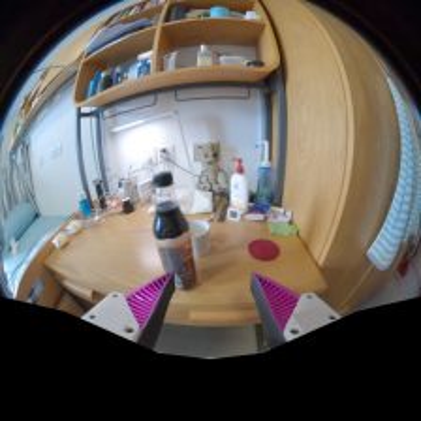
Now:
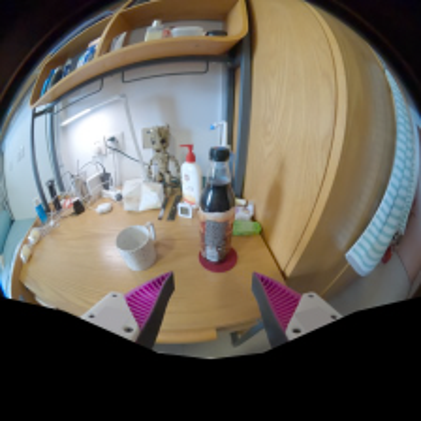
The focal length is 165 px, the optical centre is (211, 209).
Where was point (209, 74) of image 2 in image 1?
[250, 99]
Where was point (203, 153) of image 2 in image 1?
[247, 168]
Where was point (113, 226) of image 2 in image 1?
hidden
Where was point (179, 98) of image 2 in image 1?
[225, 118]
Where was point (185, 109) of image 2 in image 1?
[231, 129]
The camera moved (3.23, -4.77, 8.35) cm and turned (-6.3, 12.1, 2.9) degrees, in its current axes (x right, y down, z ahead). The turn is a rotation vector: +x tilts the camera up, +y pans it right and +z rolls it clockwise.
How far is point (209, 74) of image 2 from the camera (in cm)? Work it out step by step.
In image 1: (250, 99)
Lens distortion: too large to triangulate
Estimated depth ~ 48.4 cm
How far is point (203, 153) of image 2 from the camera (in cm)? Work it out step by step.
In image 1: (247, 168)
Lens distortion: small
With the camera's turn undone = (247, 168) rotated by (6.3, -12.1, -2.9) degrees = (210, 148)
Disparity in x = 210 - 203 = 7 px, too small to triangulate
Estimated depth ~ 67.7 cm
